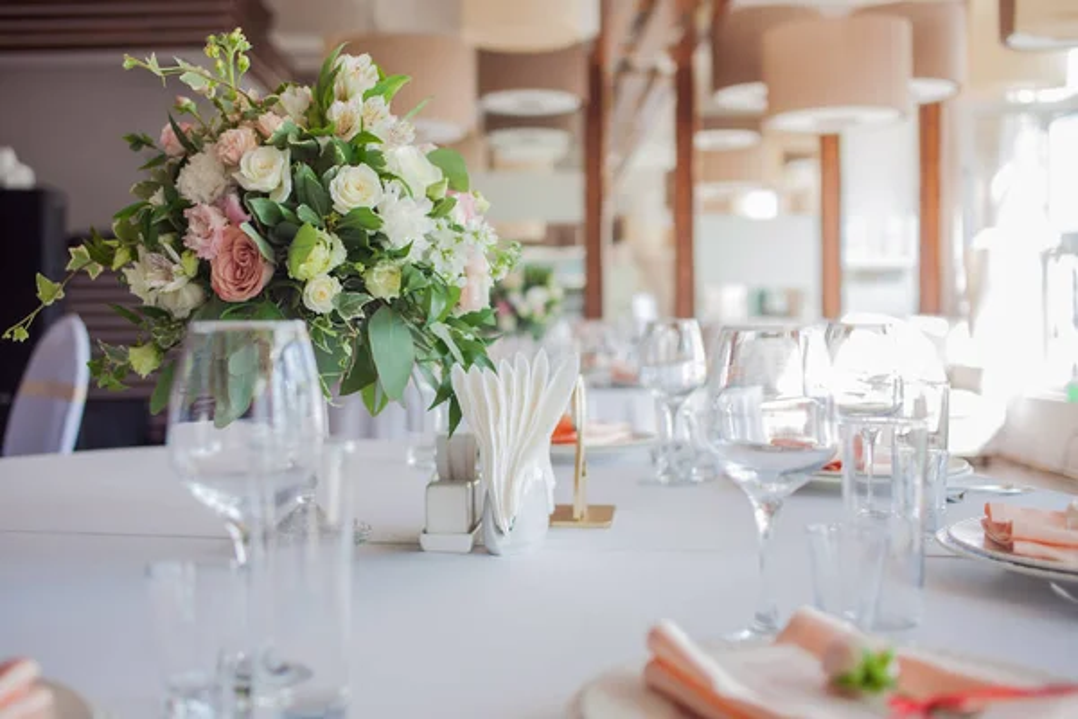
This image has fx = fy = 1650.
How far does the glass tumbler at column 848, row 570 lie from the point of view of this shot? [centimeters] 111
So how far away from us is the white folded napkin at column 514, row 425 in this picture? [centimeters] 133
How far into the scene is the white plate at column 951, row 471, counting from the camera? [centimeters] 157
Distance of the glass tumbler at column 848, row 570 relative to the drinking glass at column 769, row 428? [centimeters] 11
